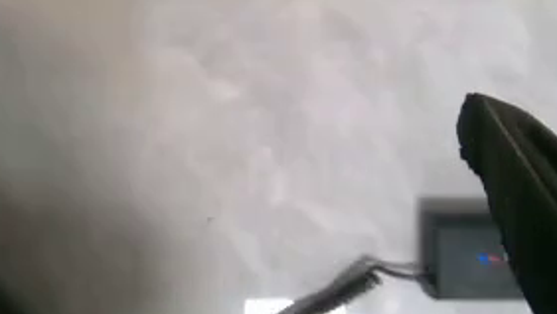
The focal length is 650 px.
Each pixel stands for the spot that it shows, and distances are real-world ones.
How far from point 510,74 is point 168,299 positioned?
1.631ft

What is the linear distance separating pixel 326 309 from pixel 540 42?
1.362 ft

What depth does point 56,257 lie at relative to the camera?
0.766 m

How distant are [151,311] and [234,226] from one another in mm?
144

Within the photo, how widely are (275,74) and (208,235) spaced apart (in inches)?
8.40

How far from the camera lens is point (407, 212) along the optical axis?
81.9 centimetres

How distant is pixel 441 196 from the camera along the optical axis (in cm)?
82.4

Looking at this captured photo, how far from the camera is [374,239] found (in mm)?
814

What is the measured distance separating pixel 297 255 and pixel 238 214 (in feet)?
0.285

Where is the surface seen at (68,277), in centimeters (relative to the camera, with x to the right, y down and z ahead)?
(-25.6, 14.7, 76.9)

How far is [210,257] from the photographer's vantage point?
2.590 ft

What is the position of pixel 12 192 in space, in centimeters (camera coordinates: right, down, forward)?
(-32.4, 4.4, 75.6)

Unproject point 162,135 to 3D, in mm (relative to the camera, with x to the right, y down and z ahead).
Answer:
(-141, -27, 778)

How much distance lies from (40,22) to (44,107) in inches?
4.14

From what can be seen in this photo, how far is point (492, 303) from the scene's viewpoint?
0.816 metres

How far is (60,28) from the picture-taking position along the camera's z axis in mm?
758

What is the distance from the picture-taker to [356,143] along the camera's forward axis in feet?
2.649

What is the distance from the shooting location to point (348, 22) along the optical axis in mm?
811
